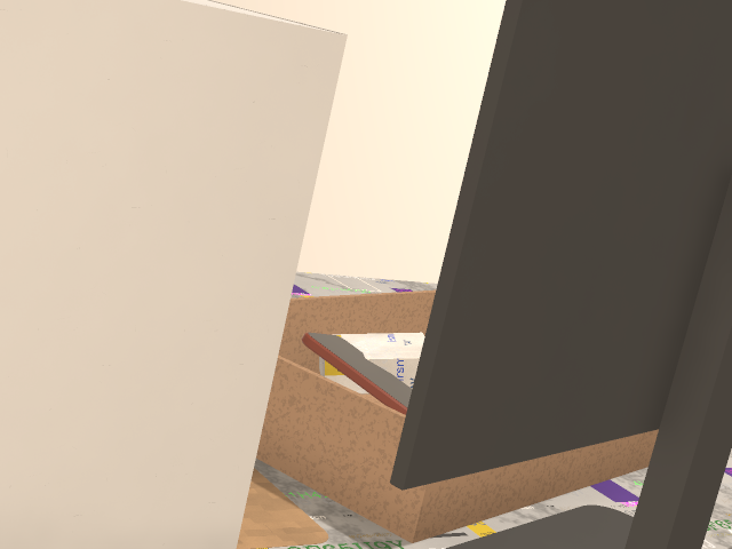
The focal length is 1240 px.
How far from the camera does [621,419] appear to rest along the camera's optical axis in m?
0.695

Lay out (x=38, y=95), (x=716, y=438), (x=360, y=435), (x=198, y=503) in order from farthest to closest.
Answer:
(x=360, y=435) > (x=716, y=438) > (x=198, y=503) > (x=38, y=95)

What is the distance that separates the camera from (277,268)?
2.115ft

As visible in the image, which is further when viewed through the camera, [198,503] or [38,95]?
[198,503]

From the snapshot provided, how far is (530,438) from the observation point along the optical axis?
0.622 metres

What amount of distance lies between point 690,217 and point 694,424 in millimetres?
125

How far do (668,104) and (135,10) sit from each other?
10.55 inches

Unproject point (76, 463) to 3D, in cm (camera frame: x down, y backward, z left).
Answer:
(9.2, -60.4, 14.2)

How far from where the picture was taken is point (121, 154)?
569 millimetres

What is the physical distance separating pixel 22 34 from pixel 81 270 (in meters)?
0.113

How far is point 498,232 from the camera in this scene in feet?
1.782

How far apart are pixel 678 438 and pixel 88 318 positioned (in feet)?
1.159

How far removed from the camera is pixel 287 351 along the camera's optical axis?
104.3cm

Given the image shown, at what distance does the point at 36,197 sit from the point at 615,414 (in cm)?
33.7

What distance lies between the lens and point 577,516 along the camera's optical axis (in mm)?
871

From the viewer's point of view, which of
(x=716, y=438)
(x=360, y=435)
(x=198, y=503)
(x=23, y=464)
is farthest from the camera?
(x=360, y=435)

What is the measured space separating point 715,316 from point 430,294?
0.494 metres

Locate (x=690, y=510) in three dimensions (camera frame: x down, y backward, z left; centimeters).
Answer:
(14.2, -74.2, -19.5)

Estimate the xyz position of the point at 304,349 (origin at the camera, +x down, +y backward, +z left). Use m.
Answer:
(0.064, -1.060, 0.053)

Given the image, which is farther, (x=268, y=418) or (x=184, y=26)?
(x=268, y=418)

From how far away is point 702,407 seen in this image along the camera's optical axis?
2.347ft

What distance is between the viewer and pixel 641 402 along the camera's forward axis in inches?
27.83

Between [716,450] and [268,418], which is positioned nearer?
[716,450]
